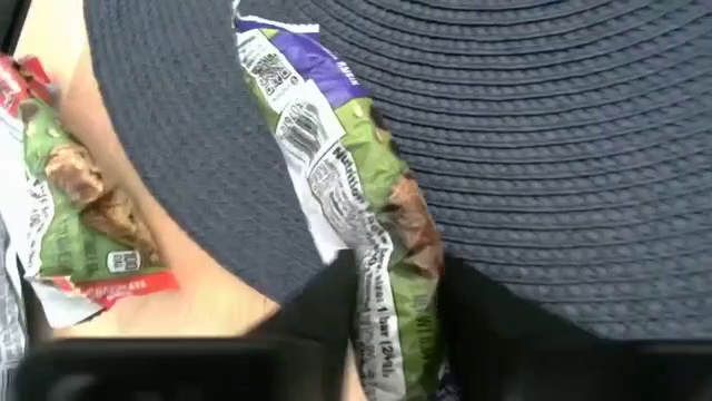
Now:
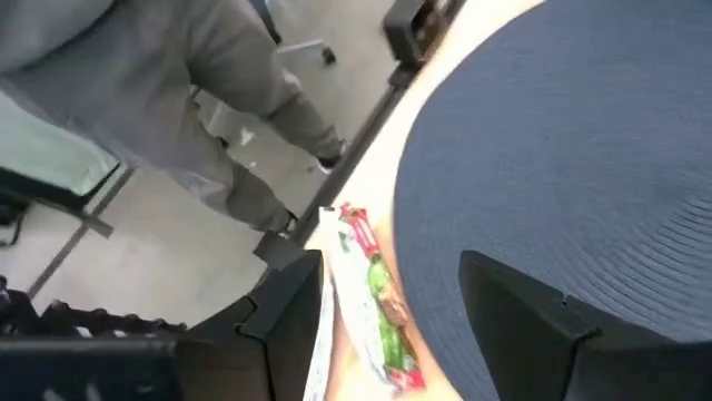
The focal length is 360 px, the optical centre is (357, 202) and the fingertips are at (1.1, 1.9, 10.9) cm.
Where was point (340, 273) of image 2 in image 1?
out of view
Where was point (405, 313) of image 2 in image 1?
[108, 185]
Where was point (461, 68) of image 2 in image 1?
out of view
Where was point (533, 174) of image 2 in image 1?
out of view
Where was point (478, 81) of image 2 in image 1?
out of view
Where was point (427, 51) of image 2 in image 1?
out of view
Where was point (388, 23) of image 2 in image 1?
out of view
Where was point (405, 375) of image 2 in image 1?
[124, 281]
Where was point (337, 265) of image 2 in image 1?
out of view
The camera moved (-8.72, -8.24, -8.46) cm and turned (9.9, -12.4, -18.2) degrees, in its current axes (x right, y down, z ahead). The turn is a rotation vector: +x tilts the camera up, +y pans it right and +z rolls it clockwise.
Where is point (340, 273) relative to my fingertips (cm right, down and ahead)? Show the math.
Match in image 1: out of view, so can't triangulate
Estimated depth ≈ 24.8 cm
Right of the camera = (x − centre x) × depth / focal length = (340 − 357) × 24.8 / 360 = -1.2 cm
Down from the camera = (y − centre y) × depth / focal length = (273 − 202) × 24.8 / 360 = 4.9 cm
From the fingertips = (right, down, depth) − fingertips = (-1.2, 4.9, 24.8) − (1.1, 1.9, 10.9) = (-2.3, 3.0, 13.9) cm
Between the fingers? no
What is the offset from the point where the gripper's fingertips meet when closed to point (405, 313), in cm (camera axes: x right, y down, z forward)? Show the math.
Match in image 1: (108, 185)
Lens distortion: small
Without the rotation = (108, 185) rotated by (-9.9, 12.4, 18.2) degrees = (216, 188)
Parallax in x = 216 − 405 = -189 px
Pixels from centre = 216 − 357 = -141 px
Depth = (focal length × move right − pixels from centre × move ahead) / parallax = (360 × (-8.72) − (-141) × (-8.46)) / (-189) = (-3139.2 − 1192.86) / (-189) = -4332.06 / (-189) = 22.9 cm
Right of the camera = (x − centre x) × depth / focal length = (405 − 357) × 22.9 / 360 = 3.1 cm
Down from the camera = (y − centre y) × depth / focal length = (313 − 202) × 22.9 / 360 = 7.1 cm
From the fingertips = (right, down, depth) − fingertips = (3.1, 7.1, 22.9) − (1.1, 1.9, 10.9) = (2.0, 5.2, 12.0) cm
Between the fingers? no
